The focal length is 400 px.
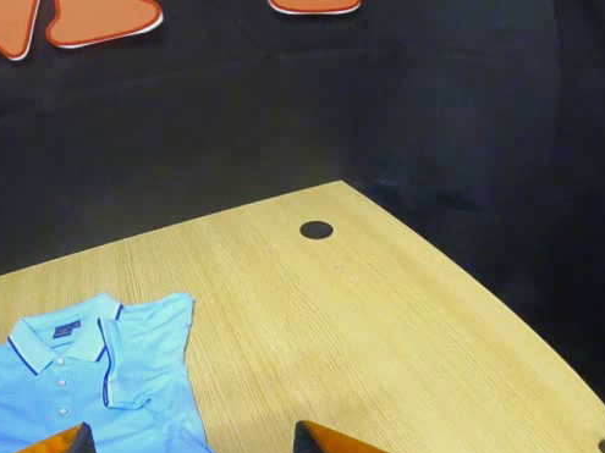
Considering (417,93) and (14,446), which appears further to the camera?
(417,93)

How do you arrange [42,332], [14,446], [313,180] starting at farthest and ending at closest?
[313,180], [42,332], [14,446]

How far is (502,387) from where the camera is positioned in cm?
33.0

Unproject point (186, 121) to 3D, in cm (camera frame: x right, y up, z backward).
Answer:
(-15.8, 17.5, -53.2)

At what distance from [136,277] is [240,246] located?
0.16 meters

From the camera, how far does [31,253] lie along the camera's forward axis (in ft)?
1.77

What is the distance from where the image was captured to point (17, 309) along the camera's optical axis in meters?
0.45

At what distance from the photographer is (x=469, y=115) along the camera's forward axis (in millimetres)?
636

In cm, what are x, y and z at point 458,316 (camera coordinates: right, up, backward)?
(19.0, -11.1, -42.6)

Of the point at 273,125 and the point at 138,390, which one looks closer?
the point at 138,390

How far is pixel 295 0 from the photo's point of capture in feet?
1.56

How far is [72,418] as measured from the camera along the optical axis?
0.972 feet

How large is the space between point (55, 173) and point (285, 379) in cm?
44.8

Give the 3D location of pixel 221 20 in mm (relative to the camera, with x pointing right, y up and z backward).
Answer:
(-84, 319, -458)

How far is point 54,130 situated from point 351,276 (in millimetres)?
460

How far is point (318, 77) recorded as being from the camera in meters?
0.57

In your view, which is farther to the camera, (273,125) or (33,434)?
(273,125)

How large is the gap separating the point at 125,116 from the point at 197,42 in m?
0.16

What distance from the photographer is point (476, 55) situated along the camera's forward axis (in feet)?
1.92

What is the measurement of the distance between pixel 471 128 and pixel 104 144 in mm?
611

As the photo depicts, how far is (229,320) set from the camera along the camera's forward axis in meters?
0.44

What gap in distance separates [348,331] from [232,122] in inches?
14.65

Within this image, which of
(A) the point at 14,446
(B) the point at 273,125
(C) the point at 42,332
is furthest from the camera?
(B) the point at 273,125
